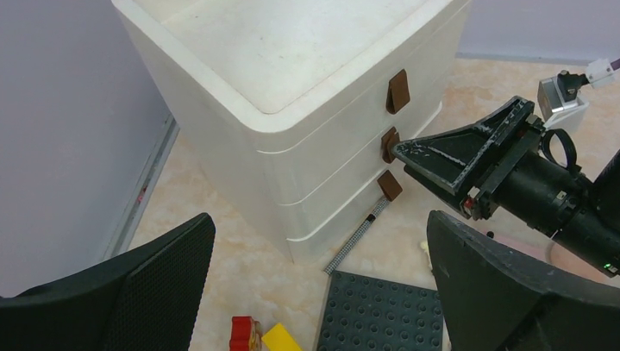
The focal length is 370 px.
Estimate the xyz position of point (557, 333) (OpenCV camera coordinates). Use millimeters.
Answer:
(46, 29, 67)

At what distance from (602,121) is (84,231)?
741mm

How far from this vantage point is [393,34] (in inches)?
11.13

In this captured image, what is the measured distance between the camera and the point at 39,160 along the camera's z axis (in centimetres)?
41.0

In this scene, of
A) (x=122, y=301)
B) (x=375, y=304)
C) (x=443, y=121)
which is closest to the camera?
(x=122, y=301)

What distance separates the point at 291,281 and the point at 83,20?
1.307ft

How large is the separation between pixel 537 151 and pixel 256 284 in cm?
32.5

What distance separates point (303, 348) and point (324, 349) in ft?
0.09

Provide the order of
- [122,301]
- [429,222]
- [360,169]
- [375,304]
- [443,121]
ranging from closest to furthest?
[122,301], [429,222], [360,169], [375,304], [443,121]

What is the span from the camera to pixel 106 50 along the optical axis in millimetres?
491

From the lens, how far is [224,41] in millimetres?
307

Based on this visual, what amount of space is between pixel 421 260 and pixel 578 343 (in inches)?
15.60

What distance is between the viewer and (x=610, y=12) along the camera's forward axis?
1.823 feet

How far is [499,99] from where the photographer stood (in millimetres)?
568

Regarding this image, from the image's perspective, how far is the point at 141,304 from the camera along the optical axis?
9.0 cm

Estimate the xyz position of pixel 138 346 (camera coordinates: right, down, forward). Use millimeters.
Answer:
(-40, 40, 88)

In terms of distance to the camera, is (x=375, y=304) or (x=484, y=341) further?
(x=375, y=304)

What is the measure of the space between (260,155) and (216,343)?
0.25 meters

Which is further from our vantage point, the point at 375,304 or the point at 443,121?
the point at 443,121

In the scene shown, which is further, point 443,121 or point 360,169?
point 443,121

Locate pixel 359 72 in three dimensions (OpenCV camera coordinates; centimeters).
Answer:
(3.5, -7.3, 26.4)

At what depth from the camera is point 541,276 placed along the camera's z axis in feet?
0.27

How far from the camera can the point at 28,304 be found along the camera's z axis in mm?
58
